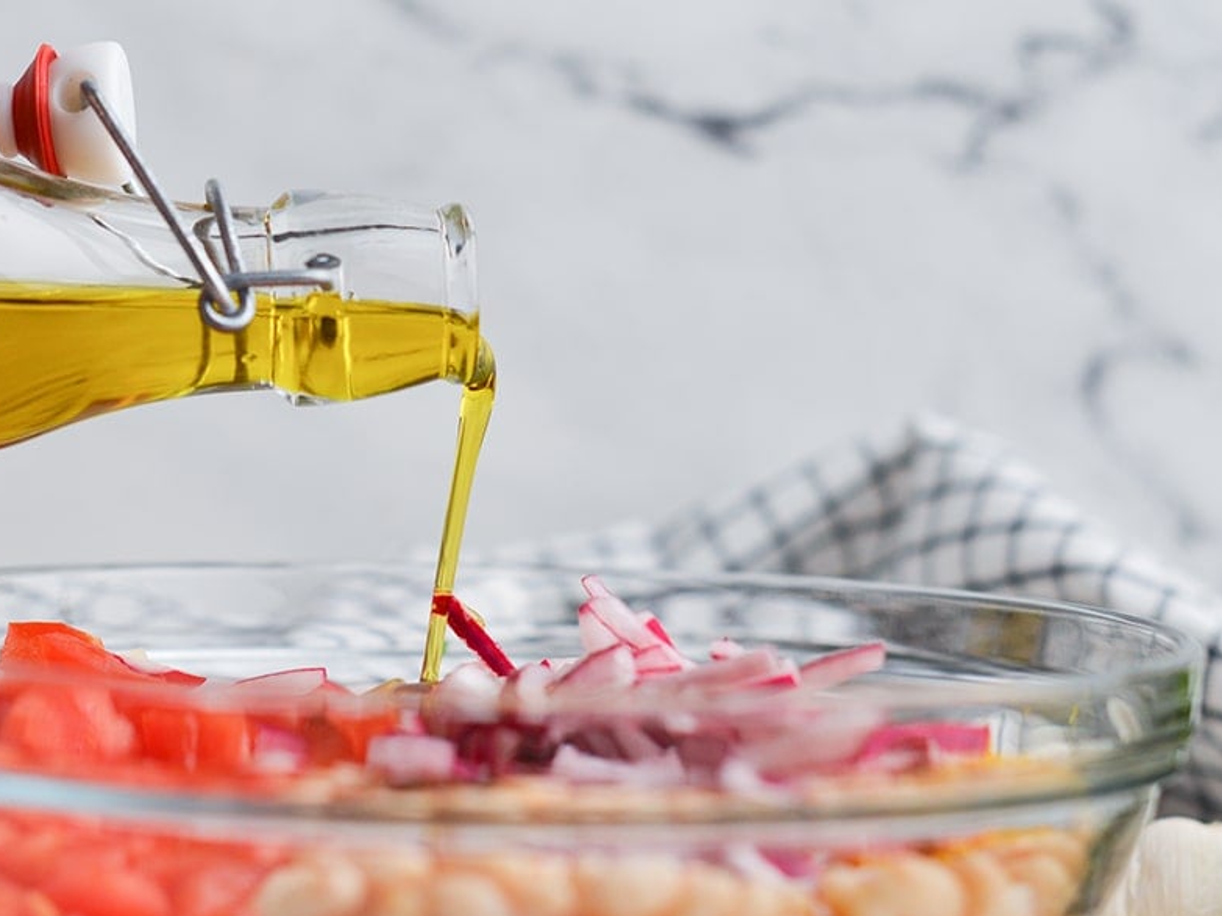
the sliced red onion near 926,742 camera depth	425 mm
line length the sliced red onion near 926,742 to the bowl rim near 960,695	10 mm
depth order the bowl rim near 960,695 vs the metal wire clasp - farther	the metal wire clasp
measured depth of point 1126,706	449 mm
